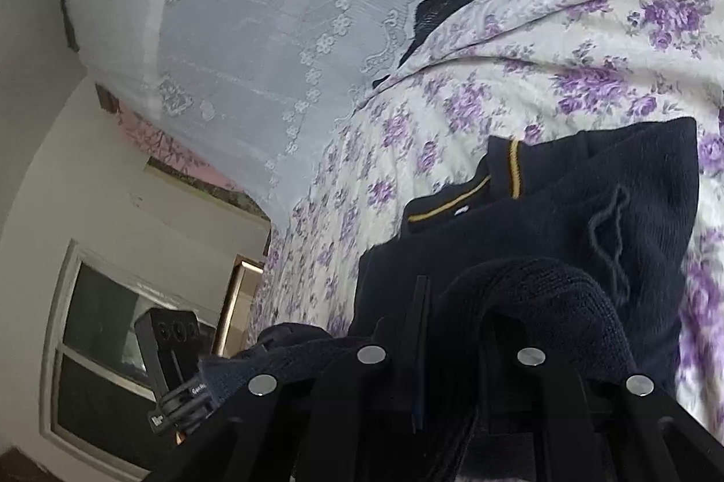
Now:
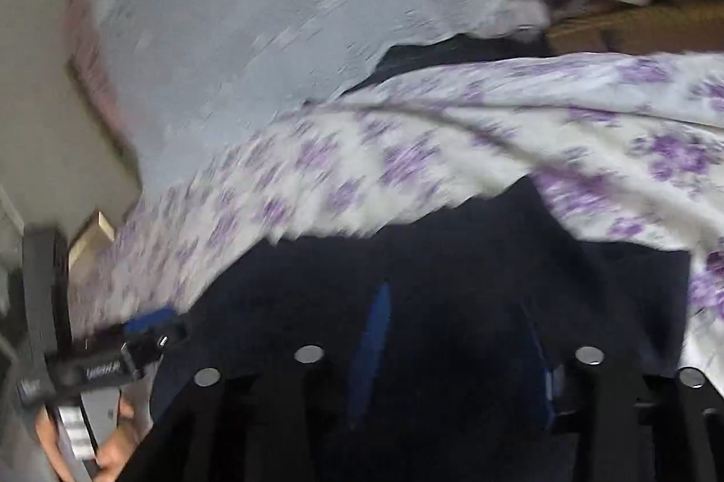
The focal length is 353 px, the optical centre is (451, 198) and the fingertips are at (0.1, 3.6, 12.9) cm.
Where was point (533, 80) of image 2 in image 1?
out of view
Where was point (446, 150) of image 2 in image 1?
[490, 84]
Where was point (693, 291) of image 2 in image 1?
[709, 154]
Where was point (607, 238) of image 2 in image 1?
[625, 123]
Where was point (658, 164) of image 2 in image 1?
[655, 33]
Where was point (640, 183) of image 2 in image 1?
[644, 58]
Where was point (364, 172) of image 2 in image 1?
[437, 128]
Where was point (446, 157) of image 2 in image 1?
[491, 91]
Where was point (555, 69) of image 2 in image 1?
out of view
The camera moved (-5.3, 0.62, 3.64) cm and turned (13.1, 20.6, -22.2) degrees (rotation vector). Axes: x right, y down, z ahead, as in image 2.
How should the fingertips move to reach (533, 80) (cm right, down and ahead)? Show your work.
Match in image 1: out of view, so can't triangulate
Estimated depth ≈ 28.3 cm
Right of the camera ≈ 7.0 cm
Down from the camera ≈ -10.0 cm
Offset = (right, down, depth) − fingertips = (7.0, -10.0, 28.3) − (0.1, 3.6, 12.9) = (6.9, -13.6, 15.4) cm
Is that point where the fingertips would close? no
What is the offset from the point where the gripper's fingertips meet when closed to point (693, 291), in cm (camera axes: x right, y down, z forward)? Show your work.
Match in image 1: (709, 154)
Lens distortion: large, but it mostly cancels out here
Without the rotation = (709, 154) rotated by (-13.1, -20.6, 22.2) degrees = (539, 299)
Shift in x = 539 − 693 = -154 px
Pixels from centre = 539 − 451 = 88 px
Depth = (focal length × move right − pixels from centre × move ahead) ÷ shift = (353 × (-5.3) − 88 × 3.64) ÷ (-154) = (-1870.9 − 320.32) ÷ (-154) = -2191.22 ÷ (-154) = 14.2 cm
Right of the camera ≈ 12.2 cm
Down from the camera ≈ 4.7 cm
Offset = (right, down, depth) − fingertips = (12.2, 4.7, 14.2) − (0.1, 3.6, 12.9) = (12.1, 1.1, 1.3) cm
Is that point where the fingertips would close? no
